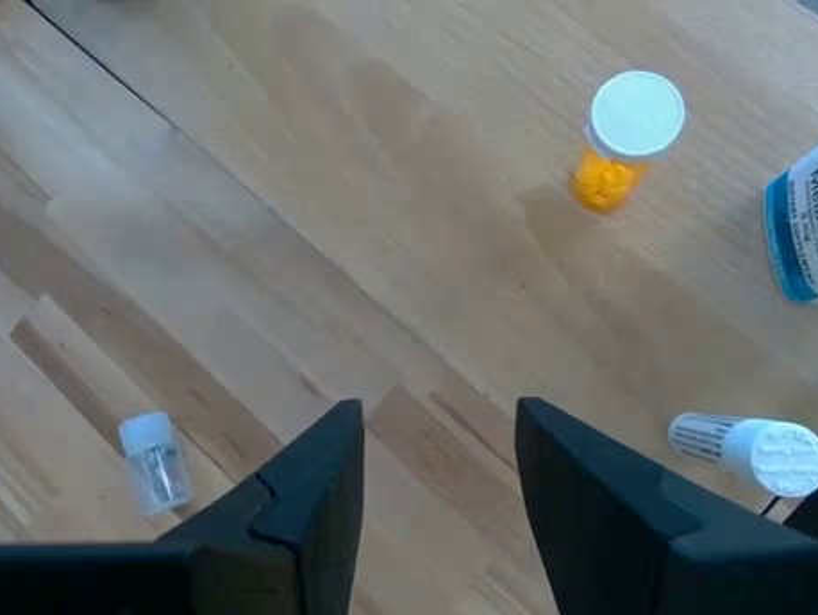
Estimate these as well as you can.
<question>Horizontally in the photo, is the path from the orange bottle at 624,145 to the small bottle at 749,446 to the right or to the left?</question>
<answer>Right</answer>
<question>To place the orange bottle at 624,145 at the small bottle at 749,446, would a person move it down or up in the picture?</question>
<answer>Down</answer>
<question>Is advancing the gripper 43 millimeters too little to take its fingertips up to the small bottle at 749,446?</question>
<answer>Nope</answer>
